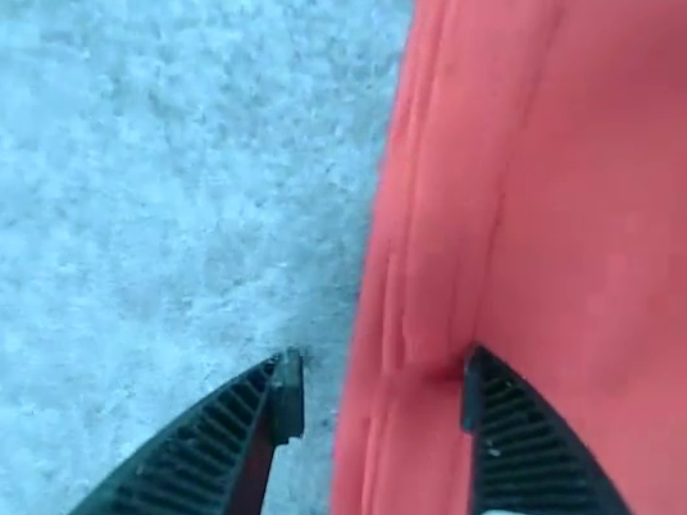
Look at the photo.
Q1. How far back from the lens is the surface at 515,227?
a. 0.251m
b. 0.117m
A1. b

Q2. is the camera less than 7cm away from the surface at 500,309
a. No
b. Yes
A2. a

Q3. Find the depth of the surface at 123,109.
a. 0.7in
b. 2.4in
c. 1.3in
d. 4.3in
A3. d

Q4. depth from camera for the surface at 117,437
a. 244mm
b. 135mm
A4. b

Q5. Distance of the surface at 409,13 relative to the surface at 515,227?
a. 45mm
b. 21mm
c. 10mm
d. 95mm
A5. a

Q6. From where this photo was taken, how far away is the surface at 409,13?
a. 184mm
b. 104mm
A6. b

